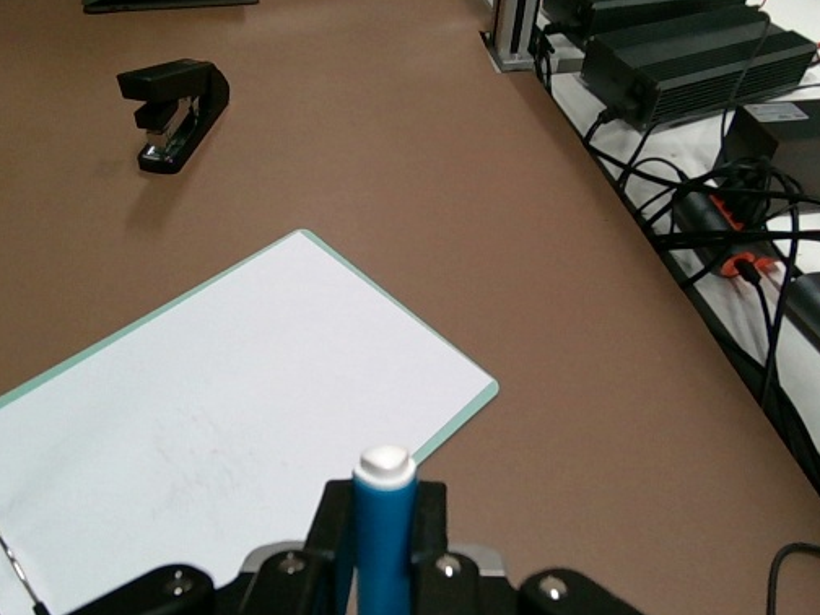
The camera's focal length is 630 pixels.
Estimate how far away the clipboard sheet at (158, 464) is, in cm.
38.1
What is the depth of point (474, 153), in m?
0.622
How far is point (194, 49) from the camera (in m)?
0.728
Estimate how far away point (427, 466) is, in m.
0.393
